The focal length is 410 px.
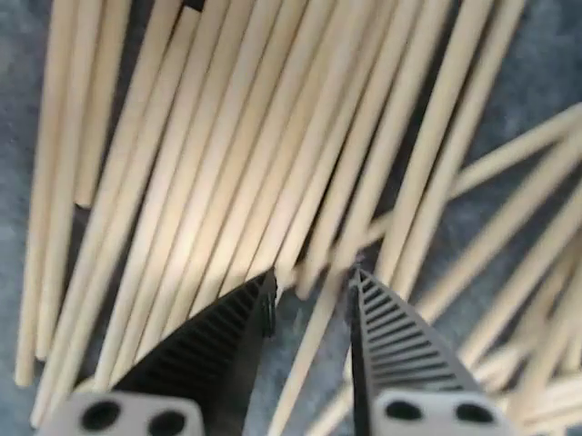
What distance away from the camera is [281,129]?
0.374ft

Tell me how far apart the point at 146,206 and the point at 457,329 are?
0.353 feet

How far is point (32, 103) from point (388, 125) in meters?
0.098

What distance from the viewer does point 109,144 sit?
0.375 feet

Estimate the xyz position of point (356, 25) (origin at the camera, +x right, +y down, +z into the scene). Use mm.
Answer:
(16, -47, 102)

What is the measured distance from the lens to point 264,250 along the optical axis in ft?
0.417

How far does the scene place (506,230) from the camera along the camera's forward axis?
0.395ft

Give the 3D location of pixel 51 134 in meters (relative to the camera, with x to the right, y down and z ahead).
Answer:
(-0.064, -0.022, 0.111)

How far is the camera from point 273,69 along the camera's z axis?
0.344 ft

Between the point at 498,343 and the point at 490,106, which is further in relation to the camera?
the point at 498,343

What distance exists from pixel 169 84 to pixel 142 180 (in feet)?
0.094

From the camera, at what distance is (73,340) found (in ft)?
0.462

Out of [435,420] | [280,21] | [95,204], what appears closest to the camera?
[435,420]

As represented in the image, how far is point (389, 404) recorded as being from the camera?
0.074 metres

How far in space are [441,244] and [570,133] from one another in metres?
0.045

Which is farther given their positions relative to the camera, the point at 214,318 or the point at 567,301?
the point at 567,301

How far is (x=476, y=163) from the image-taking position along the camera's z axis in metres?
0.115

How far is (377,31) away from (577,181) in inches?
2.78

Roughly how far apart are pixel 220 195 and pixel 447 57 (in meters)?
0.071

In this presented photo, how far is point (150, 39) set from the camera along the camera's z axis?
0.101 metres

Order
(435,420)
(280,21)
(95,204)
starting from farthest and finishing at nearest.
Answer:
(95,204) > (280,21) > (435,420)

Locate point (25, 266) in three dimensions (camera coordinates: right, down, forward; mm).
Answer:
(-84, 16, 131)

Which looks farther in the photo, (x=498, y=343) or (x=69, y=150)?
(x=498, y=343)
